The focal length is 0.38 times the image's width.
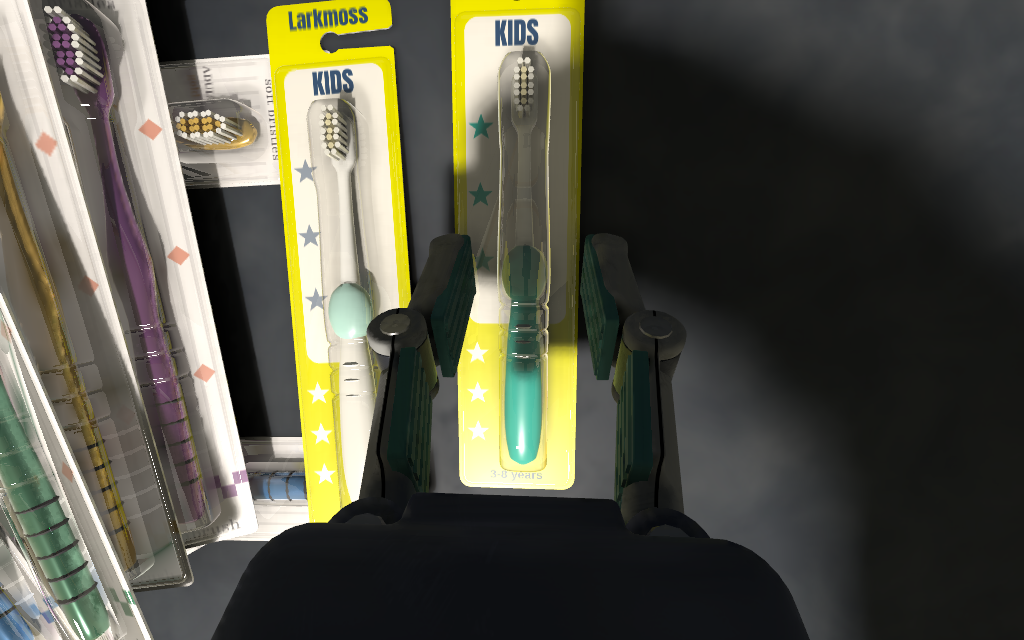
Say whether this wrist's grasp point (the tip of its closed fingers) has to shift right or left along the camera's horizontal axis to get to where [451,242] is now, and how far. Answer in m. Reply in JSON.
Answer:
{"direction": "left", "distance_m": 0.024}

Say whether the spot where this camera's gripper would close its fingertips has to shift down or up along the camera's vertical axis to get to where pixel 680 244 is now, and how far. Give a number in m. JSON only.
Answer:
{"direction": "up", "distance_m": 0.019}

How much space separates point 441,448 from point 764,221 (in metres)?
0.162

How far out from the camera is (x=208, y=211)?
6.82 inches

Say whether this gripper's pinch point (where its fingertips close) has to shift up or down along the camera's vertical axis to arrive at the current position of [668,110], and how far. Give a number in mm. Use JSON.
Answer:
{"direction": "up", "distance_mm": 70}

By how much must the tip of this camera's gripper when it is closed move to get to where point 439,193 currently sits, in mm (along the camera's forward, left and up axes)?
(31, 34, 41)

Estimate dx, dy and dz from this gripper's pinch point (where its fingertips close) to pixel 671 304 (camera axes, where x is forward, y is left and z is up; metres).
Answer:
(0.031, -0.060, -0.004)

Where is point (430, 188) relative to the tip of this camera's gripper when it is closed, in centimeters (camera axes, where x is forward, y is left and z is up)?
(3.1, 3.8, 4.3)

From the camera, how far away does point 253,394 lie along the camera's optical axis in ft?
0.597

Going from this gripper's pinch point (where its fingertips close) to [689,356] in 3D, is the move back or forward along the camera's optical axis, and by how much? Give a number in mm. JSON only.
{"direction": "forward", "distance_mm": 33}

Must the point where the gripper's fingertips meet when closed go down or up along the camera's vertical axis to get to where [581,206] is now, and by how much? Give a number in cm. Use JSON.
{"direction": "up", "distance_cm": 3.5}

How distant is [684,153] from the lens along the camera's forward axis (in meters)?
0.160

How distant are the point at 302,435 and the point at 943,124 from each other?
277 millimetres

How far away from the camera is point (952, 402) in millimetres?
165

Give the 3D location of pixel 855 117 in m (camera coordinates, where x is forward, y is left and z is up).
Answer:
(0.155, -0.129, 0.076)

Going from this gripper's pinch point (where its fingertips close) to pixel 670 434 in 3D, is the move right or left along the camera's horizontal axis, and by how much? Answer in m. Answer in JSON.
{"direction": "right", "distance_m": 0.029}

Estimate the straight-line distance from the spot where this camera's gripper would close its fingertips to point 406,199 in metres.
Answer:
0.069

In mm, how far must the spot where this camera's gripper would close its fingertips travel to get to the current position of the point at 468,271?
20

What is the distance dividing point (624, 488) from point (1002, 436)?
0.638 ft

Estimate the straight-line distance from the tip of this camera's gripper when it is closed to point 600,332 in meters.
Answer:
0.034
